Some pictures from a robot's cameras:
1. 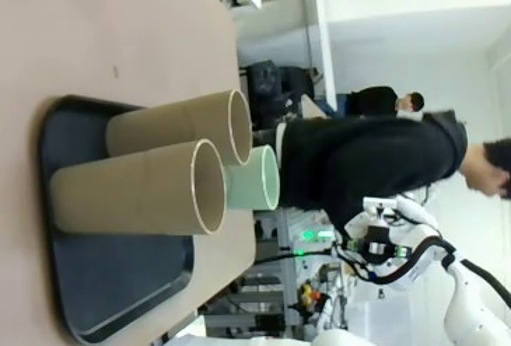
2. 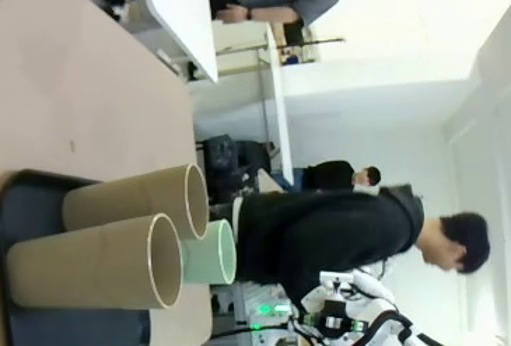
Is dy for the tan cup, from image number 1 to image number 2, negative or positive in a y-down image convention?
positive
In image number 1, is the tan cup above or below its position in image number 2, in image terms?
above
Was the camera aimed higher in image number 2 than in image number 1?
yes
